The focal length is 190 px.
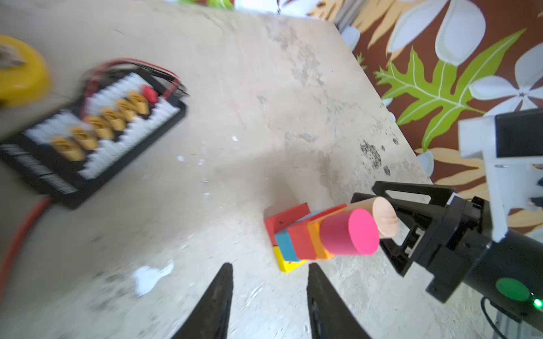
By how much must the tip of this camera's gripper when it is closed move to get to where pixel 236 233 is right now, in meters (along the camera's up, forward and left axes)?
(-0.018, 0.119, 0.037)

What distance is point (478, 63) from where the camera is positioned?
38.1cm

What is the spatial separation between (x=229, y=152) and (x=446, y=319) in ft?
1.393

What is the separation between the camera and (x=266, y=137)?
0.278 meters

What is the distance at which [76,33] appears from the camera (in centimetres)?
21.3

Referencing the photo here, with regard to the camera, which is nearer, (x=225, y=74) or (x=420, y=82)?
(x=225, y=74)

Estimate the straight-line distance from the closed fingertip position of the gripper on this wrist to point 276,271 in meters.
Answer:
0.138

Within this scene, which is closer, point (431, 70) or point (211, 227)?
point (211, 227)

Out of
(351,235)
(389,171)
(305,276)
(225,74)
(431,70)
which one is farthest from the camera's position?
(431,70)

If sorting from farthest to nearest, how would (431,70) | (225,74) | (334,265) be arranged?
(431,70) > (225,74) > (334,265)

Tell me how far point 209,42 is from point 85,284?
0.310 m

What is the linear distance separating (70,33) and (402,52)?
62.8cm

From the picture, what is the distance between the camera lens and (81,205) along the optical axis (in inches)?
6.49

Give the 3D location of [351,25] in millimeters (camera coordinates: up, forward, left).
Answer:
(390, 555, -237)

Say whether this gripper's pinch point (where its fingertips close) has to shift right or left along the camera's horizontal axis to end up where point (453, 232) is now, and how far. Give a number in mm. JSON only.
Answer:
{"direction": "right", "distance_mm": 139}

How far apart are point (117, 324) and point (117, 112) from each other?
17.2 cm

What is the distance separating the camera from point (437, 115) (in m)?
0.457

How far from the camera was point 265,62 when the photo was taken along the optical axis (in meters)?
0.336

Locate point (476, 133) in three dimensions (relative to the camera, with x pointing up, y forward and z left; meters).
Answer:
(0.025, 0.148, -0.160)

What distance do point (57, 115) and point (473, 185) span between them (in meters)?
0.716

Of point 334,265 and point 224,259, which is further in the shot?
point 334,265

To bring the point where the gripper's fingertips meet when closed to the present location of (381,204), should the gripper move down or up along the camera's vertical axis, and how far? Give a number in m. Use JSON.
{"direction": "up", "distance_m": 0.024}

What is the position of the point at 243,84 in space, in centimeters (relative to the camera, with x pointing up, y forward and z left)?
(12.0, 29.4, 4.1)

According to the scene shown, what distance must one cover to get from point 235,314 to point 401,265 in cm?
16.4

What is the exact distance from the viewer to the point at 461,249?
0.140 metres

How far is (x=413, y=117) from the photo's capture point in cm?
49.8

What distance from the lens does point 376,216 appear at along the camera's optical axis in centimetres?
14.5
